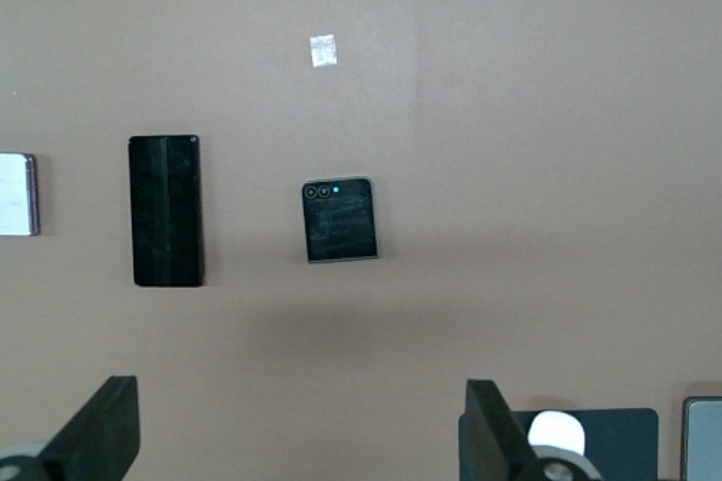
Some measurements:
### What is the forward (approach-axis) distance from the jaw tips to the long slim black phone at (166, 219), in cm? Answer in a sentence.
The forward offset of the long slim black phone at (166, 219) from the gripper's fingertips along the tool axis is 40.5 cm.

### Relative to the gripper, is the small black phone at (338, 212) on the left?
No.

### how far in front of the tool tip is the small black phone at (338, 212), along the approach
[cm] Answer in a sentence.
The forward distance from the fingertips along the gripper's axis to the small black phone at (338, 212) is 40.2 cm.

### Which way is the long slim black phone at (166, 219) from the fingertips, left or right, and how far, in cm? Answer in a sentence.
The left-right offset of the long slim black phone at (166, 219) with respect to the end effector is 16.6 cm left.

